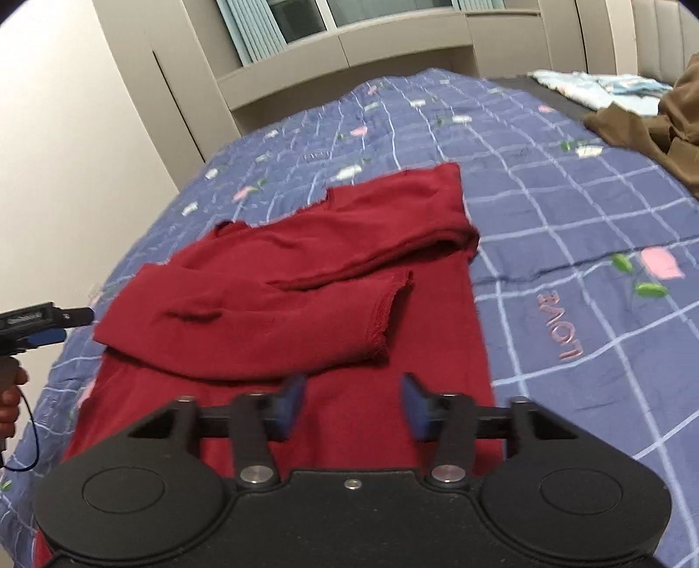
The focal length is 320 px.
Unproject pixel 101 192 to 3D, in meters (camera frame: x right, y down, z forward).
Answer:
(-1.212, -0.522, 1.160)

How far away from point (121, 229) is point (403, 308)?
64.10 inches

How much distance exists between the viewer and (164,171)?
1630mm

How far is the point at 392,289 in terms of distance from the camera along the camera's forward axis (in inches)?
8.14

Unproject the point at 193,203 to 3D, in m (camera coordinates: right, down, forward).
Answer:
(-0.361, -0.220, 0.655)

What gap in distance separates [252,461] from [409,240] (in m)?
0.22

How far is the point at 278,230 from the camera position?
14.67 inches

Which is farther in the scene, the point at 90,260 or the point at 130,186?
the point at 130,186

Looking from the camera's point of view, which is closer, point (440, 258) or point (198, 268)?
point (440, 258)

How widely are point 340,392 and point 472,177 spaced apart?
0.28 m

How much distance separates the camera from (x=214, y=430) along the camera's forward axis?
0.283ft

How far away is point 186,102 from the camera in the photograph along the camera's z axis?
1.40 metres

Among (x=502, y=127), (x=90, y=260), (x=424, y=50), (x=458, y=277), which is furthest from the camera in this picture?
(x=424, y=50)

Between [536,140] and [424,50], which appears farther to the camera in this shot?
[424,50]

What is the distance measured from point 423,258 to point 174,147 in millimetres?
1942

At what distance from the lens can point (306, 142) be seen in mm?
726

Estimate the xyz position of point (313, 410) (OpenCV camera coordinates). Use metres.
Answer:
(-0.024, 0.064, 0.182)

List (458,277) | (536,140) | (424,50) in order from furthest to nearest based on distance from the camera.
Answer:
1. (424,50)
2. (536,140)
3. (458,277)

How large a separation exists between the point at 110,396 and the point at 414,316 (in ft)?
0.99

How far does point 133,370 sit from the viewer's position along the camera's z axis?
0.899 ft

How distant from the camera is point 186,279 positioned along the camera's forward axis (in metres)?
0.34

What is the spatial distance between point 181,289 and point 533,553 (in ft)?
1.21

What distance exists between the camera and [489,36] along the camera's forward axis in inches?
45.55
